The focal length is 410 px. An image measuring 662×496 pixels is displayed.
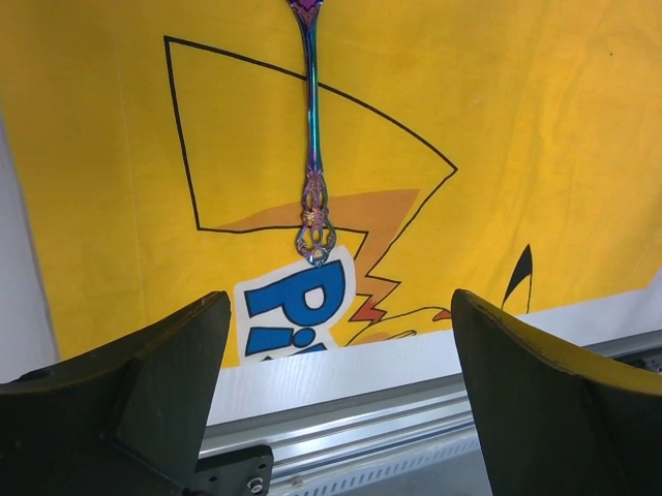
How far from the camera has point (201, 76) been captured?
0.561 feet

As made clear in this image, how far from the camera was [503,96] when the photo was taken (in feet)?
0.773

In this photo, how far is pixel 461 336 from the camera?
136 millimetres

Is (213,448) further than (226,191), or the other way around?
(213,448)

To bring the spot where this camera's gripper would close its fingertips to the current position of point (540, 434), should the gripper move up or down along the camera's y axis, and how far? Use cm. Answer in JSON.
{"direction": "down", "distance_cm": 1.9}

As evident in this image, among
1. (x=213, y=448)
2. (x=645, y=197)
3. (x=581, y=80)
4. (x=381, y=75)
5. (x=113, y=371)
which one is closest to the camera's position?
(x=113, y=371)

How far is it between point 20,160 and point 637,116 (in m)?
0.377

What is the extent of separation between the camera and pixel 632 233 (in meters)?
0.377

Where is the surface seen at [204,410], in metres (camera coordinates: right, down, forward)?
(-0.040, 0.050, 0.123)

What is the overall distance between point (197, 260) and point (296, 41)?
121 mm

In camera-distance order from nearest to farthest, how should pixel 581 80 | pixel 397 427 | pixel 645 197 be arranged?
pixel 581 80, pixel 645 197, pixel 397 427

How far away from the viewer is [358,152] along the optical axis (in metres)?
0.221

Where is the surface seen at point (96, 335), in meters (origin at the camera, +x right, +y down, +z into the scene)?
(-0.131, 0.047, 0.219)

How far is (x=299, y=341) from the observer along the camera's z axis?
28.4 cm

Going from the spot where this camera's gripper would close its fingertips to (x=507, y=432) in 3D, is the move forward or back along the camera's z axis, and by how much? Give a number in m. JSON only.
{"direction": "back", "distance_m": 0.051}

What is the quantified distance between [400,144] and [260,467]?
0.956 feet

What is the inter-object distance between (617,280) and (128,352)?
1.551 ft

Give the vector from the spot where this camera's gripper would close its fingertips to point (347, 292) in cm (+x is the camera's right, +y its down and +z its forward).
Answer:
(0.6, 1.1, 12.9)

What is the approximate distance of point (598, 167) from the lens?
30.7cm

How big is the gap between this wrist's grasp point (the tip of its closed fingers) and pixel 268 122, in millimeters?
97

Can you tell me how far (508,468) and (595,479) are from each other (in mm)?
33

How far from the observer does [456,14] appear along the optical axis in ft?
0.653

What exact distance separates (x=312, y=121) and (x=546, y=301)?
1.000ft

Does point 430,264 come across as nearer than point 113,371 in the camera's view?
No

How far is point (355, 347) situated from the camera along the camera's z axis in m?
0.314

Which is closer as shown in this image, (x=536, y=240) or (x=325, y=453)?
(x=536, y=240)

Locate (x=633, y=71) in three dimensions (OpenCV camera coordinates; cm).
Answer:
(19.8, -11.8, 26.6)
